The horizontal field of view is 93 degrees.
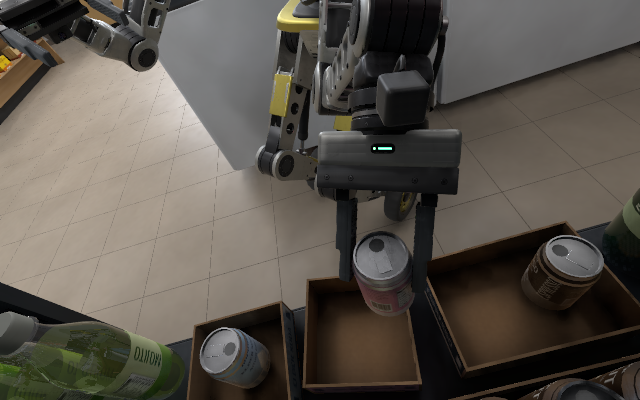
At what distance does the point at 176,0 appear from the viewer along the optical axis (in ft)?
3.111

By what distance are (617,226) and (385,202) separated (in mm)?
740

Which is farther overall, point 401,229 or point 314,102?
point 401,229

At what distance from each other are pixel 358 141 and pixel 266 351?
299 millimetres

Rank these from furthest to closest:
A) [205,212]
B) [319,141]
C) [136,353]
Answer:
[205,212]
[136,353]
[319,141]

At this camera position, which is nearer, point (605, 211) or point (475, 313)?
point (475, 313)

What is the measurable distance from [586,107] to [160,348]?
67.67 inches

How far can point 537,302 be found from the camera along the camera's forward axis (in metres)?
0.348

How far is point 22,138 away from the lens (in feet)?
8.682

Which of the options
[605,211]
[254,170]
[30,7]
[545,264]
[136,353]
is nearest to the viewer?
[545,264]

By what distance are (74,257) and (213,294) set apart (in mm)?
891

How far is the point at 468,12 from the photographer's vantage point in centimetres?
113.3

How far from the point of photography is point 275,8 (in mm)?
1016

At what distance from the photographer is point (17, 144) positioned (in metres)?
2.594

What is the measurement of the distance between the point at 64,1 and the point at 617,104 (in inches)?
71.37

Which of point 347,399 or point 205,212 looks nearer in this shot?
point 347,399

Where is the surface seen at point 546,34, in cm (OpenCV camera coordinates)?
(93.3, -68.2, 125.2)

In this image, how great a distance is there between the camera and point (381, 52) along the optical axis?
234 millimetres

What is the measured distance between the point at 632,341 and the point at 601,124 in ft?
4.238

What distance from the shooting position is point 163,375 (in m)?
0.373

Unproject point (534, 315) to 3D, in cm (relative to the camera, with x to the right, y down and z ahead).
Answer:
(24.9, 13.4, 35.4)

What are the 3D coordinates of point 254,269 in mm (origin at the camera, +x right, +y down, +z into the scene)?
(-263, 279, 1219)

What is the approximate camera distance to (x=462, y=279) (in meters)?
0.399
